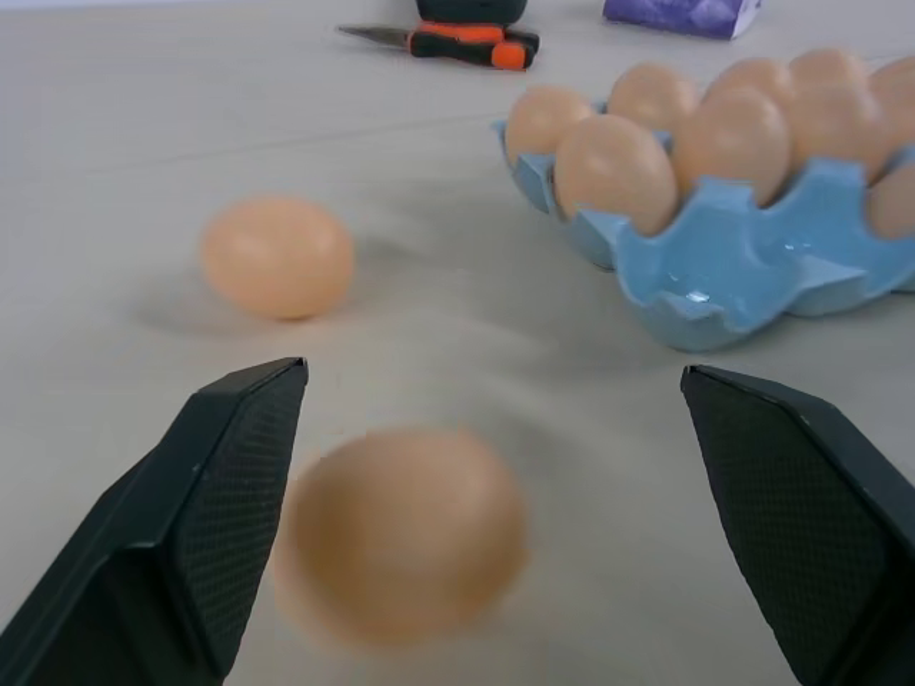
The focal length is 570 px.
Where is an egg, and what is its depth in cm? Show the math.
Location: (545, 113)
Opposite edges: (508, 152), (572, 90)
Apparent size = √((572 - 508)² + (152 - 90)²) = 89 px
Actual size ≈ 3.5 cm
Depth = focal length × actual size / apparent size = 570 × 3.5 / 89 = 22.4 cm
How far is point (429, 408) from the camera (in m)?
0.16
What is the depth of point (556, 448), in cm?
14.9
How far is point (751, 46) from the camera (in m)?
0.49
